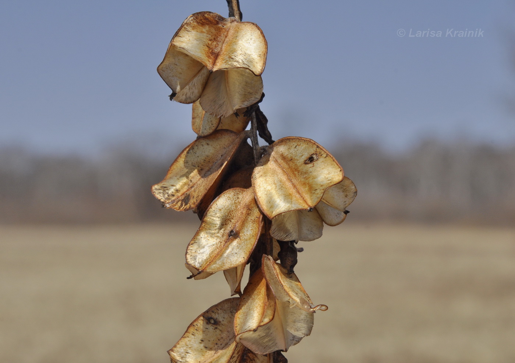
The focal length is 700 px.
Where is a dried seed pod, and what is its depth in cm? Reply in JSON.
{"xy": [215, 63], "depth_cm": 11.7}
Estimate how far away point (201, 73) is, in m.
0.12
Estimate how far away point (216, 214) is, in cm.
11.6
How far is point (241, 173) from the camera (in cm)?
12.4
